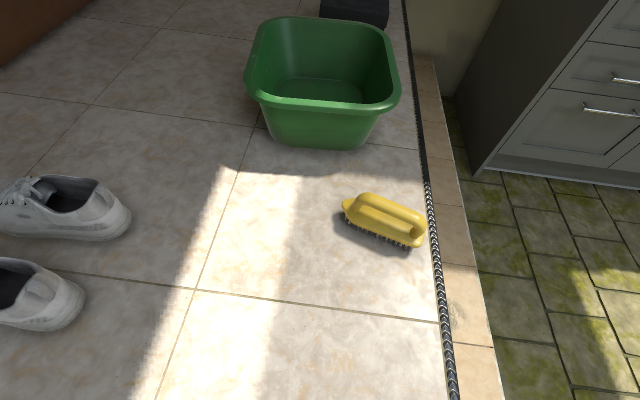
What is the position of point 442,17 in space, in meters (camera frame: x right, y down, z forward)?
(0.547, -0.814, 1.320)

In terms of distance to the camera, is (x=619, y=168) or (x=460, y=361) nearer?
(x=460, y=361)

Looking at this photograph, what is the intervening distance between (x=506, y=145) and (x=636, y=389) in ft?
2.712

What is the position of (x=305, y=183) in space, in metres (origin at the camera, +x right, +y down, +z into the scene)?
(-0.031, -0.035, 0.629)

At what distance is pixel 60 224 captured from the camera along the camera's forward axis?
1.554ft

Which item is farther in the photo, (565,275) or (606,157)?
(606,157)

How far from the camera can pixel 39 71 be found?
2.541 ft

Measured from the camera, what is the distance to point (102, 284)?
0.475 metres

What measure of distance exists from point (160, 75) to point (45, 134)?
0.302 m

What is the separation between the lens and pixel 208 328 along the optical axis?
0.450 metres

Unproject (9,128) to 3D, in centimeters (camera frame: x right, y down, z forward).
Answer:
(-68.4, -15.7, 65.2)

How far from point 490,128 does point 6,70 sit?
1559mm

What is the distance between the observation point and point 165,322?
0.450 metres

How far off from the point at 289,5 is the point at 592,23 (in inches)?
37.06

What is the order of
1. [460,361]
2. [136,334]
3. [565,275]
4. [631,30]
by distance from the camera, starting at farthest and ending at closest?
[565,275]
[631,30]
[460,361]
[136,334]

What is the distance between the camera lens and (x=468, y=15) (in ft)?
4.273

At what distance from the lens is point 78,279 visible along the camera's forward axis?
0.477m

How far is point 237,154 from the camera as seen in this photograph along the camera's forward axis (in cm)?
66.1

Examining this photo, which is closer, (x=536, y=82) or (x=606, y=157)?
(x=536, y=82)

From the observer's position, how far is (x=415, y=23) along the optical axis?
53.22 inches

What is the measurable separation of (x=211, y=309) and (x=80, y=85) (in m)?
0.702

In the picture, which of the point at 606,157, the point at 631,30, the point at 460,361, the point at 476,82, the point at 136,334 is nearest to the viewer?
the point at 136,334

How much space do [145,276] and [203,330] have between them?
5.44 inches
